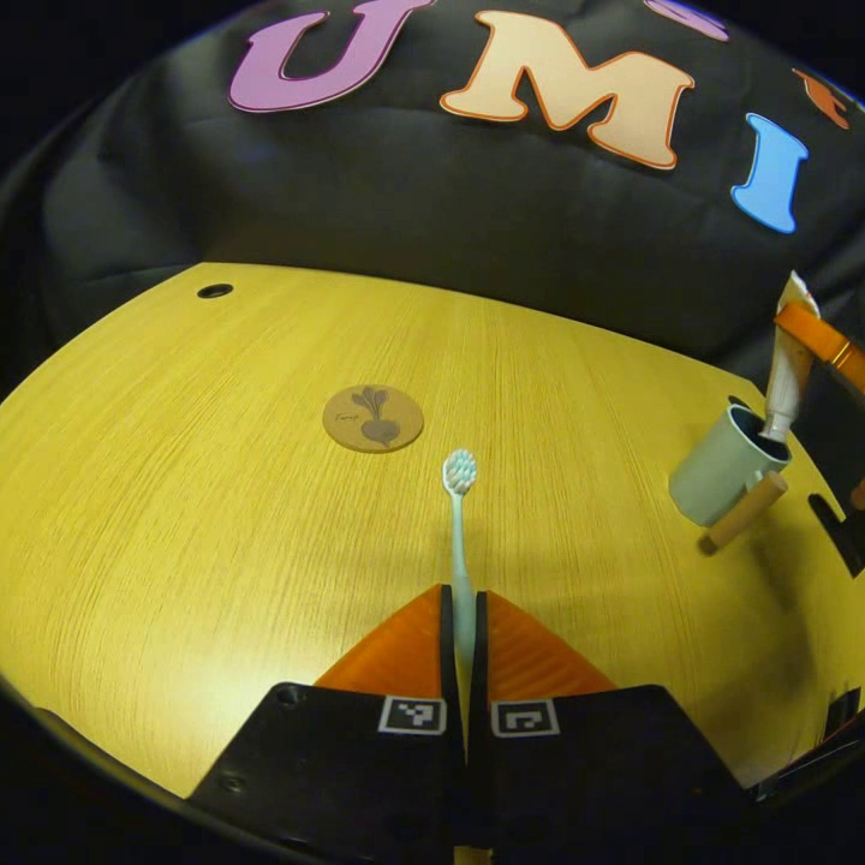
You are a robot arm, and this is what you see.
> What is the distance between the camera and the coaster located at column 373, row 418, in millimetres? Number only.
308
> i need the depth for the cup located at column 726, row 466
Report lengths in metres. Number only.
0.258
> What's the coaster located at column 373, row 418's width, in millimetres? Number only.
84
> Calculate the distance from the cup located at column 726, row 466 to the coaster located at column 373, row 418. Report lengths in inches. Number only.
11.4
